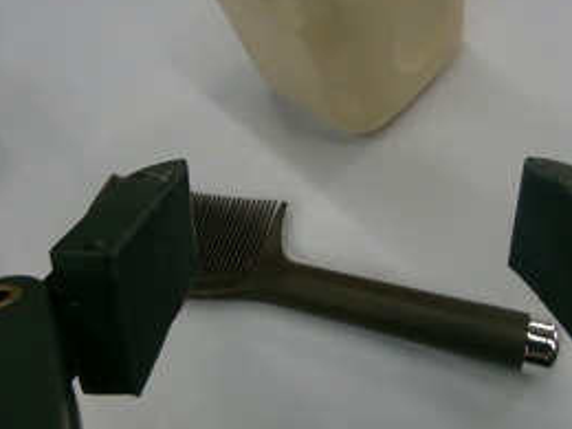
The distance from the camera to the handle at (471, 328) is 0.159 metres.
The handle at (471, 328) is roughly 0.016 metres across.
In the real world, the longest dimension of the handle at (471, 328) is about 0.105 metres.
